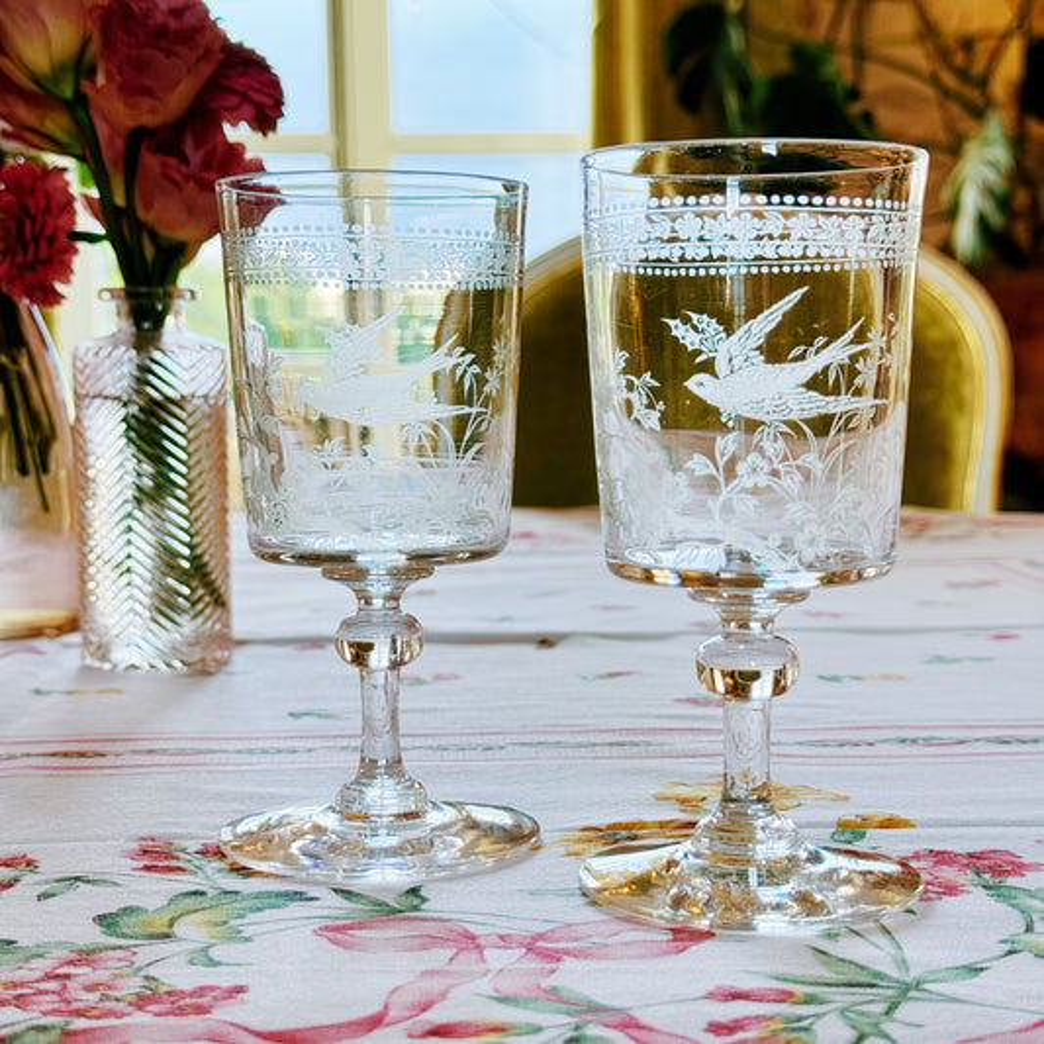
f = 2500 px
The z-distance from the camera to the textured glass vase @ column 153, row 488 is 0.819 m.
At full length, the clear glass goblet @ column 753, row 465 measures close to 0.169 m.
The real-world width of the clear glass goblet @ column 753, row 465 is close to 0.064 m.
